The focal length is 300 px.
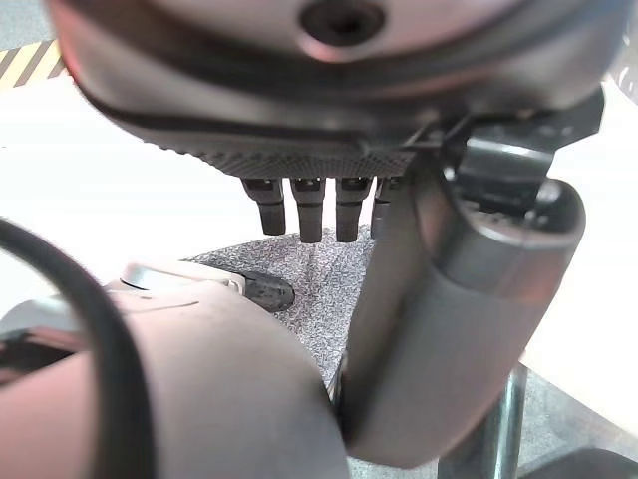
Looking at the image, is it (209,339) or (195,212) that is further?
(195,212)

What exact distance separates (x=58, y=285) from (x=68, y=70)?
2.26 inches

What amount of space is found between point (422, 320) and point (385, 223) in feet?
0.08

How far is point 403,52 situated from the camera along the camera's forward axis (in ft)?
0.15

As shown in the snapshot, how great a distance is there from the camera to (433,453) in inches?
3.48

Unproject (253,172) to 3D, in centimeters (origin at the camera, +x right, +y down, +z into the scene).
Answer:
(-2.3, -2.3, 8.6)

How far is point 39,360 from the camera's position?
0.08 metres

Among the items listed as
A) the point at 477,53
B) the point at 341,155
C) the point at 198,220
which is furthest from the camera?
the point at 198,220

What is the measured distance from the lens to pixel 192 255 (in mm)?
572

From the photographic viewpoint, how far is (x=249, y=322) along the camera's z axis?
0.09 metres

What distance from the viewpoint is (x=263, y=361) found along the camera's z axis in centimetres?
7.5

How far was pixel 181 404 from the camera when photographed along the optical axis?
58 mm

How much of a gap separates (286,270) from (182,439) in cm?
54.6

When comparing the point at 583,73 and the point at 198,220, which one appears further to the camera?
the point at 198,220

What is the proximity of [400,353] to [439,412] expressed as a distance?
2.2cm

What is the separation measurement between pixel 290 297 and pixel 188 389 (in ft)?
1.73

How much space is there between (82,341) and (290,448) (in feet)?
0.19

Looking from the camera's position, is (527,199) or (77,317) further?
(77,317)

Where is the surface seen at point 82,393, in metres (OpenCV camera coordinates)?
(-0.046, 0.025, 0.055)

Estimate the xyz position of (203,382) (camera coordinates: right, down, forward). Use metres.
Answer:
(-0.027, 0.027, 0.063)

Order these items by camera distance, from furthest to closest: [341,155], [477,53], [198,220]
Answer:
[198,220] → [341,155] → [477,53]

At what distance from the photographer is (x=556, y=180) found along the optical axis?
2.45 inches

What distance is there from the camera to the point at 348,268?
0.62m
